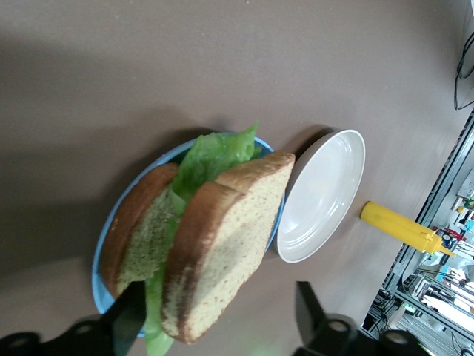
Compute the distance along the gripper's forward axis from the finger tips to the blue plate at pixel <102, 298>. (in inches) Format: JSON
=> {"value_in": 1.9}
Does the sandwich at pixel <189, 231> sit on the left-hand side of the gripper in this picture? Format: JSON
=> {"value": true}
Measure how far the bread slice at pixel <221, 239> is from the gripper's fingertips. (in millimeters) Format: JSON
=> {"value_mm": 34}
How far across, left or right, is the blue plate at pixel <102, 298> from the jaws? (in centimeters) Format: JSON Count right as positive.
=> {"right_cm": -9.4}
